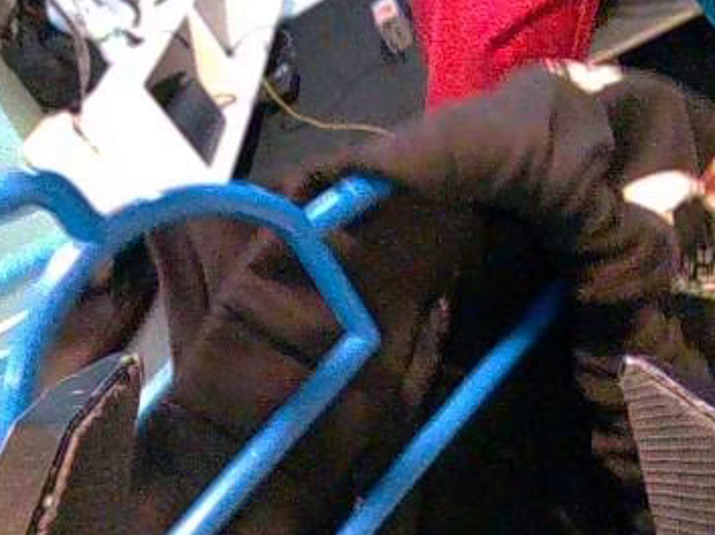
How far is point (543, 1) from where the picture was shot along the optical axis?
975 mm

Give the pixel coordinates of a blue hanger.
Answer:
(312, 408)

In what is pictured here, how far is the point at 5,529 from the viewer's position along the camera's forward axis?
0.074m

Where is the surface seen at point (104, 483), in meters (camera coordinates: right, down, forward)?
(-0.028, 0.024, 0.090)

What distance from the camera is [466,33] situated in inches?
38.71

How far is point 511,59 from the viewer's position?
0.984m

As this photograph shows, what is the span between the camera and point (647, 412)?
0.108 meters

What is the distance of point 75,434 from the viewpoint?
0.086 meters

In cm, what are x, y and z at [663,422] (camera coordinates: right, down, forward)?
(3.8, 1.9, 10.3)

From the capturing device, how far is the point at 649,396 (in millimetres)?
107

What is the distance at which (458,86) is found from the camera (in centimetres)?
98.9
